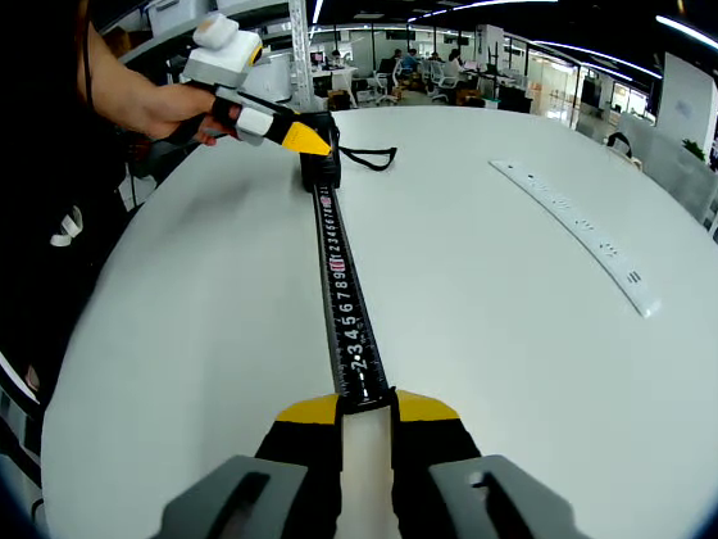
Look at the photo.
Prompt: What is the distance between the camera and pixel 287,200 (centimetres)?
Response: 29.0 centimetres

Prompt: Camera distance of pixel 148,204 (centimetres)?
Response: 35.4 centimetres

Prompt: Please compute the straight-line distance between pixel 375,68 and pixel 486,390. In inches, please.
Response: 251.2 inches

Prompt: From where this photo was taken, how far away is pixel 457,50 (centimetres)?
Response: 394.8 centimetres

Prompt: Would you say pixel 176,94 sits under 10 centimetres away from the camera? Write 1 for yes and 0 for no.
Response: 0

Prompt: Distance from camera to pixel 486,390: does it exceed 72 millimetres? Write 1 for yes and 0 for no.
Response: 1

